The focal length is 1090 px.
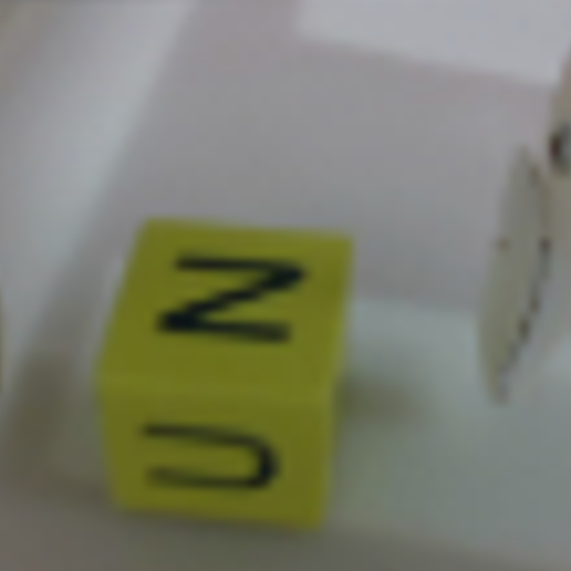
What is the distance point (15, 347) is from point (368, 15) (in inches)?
5.03

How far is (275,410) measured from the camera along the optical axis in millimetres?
158

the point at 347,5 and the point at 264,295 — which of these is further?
the point at 347,5

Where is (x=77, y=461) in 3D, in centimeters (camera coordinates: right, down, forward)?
(-3.6, 3.1, 18.7)

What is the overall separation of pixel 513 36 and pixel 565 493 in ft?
0.423

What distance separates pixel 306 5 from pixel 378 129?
4.8 cm

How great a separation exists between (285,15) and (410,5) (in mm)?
32

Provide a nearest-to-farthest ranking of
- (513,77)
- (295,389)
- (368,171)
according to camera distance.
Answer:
(295,389)
(368,171)
(513,77)

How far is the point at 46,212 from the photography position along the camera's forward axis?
0.737ft

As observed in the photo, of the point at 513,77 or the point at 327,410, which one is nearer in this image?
the point at 327,410

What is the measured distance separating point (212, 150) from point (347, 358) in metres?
0.069

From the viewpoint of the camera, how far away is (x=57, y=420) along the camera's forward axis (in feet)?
0.630

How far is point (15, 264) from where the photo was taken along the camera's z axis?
21.5 centimetres

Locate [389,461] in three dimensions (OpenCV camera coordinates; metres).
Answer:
(0.018, 0.031, 0.190)

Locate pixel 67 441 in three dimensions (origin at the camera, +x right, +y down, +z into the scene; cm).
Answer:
(-3.8, 2.7, 19.0)

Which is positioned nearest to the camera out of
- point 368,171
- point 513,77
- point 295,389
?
point 295,389

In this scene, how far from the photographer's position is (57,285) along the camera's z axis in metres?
0.212

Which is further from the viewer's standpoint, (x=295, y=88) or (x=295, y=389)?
(x=295, y=88)

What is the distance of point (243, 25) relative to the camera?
0.269 m

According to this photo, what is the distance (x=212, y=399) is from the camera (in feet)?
0.516

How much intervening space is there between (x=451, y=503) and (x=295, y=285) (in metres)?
0.049

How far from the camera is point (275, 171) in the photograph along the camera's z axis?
0.237m

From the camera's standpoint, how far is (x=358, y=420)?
196mm
